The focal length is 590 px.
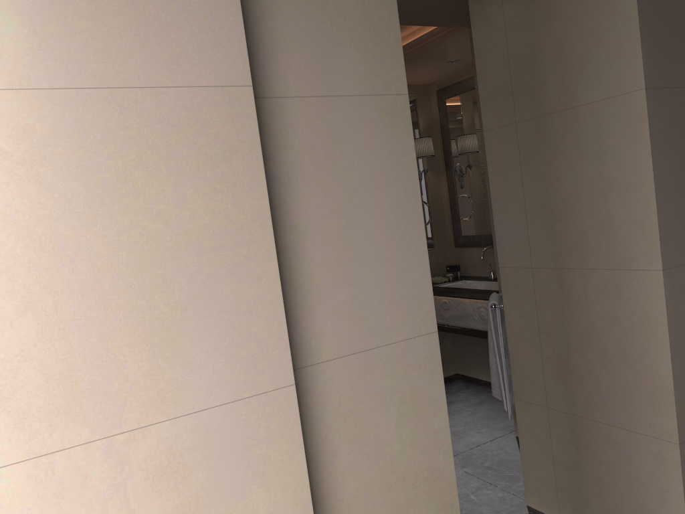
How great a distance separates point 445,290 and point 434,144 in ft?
4.50

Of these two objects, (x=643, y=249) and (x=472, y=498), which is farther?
(x=472, y=498)

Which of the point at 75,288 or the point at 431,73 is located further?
the point at 431,73

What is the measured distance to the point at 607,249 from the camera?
2.26 meters

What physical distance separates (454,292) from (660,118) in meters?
2.36

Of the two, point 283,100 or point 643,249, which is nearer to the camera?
point 283,100

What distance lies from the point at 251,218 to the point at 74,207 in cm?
33

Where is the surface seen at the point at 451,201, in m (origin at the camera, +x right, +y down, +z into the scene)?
(0.91, -0.46, 4.96)

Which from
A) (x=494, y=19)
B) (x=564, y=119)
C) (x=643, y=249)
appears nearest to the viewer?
(x=643, y=249)

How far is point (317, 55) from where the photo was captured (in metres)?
1.42

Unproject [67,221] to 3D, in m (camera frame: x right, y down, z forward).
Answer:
(-0.49, -0.06, 1.06)

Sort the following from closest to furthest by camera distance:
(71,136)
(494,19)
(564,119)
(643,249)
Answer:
(71,136)
(643,249)
(564,119)
(494,19)

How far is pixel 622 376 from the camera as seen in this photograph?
229cm

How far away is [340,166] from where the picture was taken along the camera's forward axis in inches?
57.3

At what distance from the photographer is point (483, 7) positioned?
262 centimetres

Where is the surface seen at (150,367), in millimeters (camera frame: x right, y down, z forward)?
(-364, 210, 1126)

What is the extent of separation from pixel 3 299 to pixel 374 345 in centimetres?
84

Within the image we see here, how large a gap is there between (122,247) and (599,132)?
5.98 feet

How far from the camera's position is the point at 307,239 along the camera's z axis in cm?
141

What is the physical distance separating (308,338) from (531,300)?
5.03ft

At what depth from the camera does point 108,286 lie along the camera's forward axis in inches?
42.9

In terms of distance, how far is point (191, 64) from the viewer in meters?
1.16

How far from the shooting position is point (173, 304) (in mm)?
1147
